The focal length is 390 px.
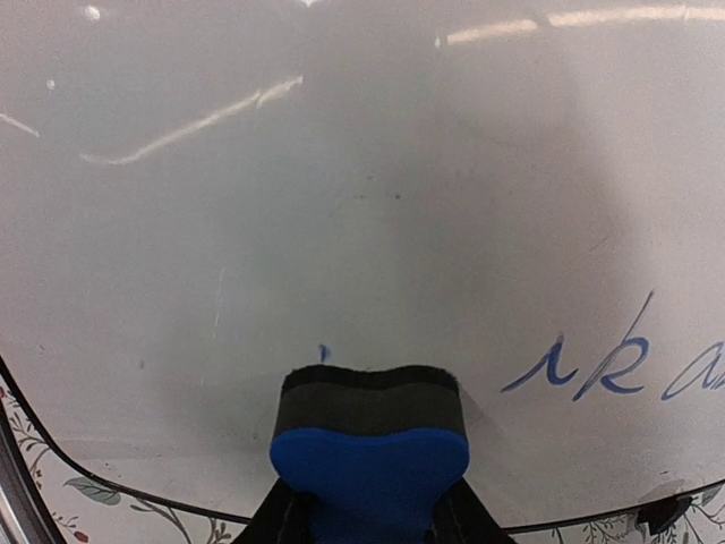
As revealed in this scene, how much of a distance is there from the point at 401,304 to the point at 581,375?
2.12 inches

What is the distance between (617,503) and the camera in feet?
0.46

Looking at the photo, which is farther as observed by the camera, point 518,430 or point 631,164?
point 518,430

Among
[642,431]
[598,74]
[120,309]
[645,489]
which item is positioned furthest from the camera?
[645,489]

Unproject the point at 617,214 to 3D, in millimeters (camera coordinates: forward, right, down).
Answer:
(67, 52, -11)

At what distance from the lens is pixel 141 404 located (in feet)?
0.30

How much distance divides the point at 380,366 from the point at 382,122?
49 millimetres

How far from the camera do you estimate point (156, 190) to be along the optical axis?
0.209 feet

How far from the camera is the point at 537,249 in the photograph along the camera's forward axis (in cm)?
7.0

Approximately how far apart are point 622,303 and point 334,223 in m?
0.07

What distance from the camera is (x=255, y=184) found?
63 mm

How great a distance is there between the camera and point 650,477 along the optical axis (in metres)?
0.13

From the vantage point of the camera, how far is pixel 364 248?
0.07 m

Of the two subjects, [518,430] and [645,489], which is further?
[645,489]

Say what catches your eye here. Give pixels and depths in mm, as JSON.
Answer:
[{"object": "blue eraser", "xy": [368, 448], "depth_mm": 66}, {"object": "whiteboard", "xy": [341, 193], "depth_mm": 64}]

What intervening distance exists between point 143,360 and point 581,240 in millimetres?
103

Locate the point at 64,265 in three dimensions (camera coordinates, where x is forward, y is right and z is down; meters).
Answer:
(0.070, -0.069, -0.001)

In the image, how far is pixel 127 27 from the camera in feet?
0.16
